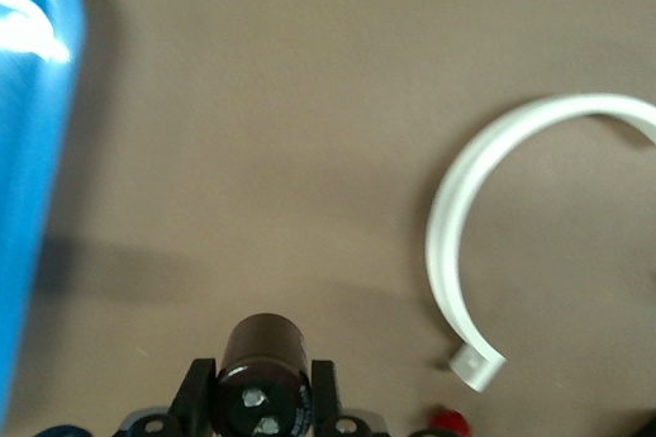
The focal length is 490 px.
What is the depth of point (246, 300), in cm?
27.8
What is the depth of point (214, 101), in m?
0.253
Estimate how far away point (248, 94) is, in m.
0.254
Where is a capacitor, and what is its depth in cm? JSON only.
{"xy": [264, 370], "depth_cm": 14.1}
